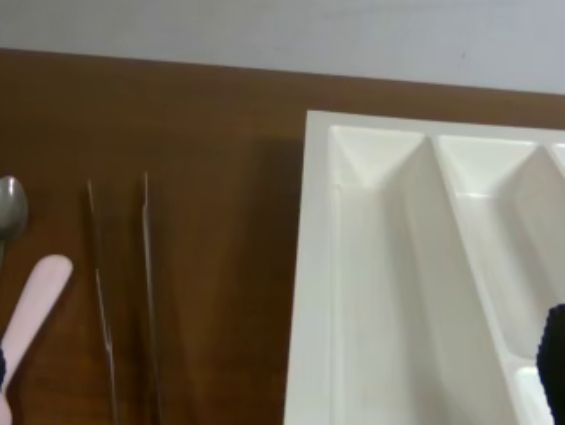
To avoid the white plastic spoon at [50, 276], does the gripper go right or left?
right
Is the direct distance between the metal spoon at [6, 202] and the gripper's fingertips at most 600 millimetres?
yes
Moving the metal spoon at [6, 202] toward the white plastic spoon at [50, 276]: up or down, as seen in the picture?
down
